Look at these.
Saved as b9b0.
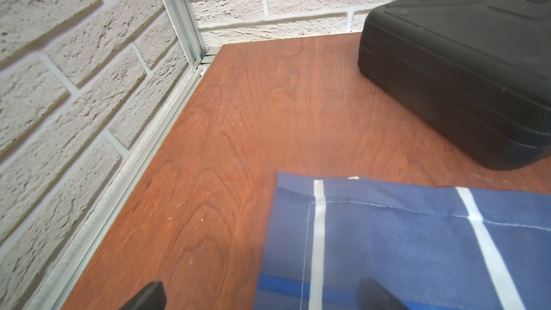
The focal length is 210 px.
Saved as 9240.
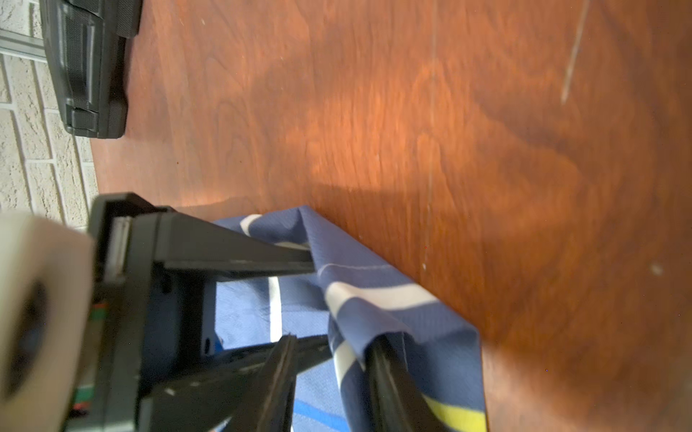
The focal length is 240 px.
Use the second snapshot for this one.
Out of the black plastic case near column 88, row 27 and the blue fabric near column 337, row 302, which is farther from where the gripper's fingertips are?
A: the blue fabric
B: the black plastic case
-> B
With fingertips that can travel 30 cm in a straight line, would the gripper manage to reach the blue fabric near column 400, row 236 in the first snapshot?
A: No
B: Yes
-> B
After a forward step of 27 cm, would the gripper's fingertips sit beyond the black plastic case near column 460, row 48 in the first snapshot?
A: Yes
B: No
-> A
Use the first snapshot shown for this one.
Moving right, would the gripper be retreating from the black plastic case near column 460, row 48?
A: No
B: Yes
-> A
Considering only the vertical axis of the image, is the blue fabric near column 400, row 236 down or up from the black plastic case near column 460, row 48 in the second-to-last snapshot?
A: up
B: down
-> B
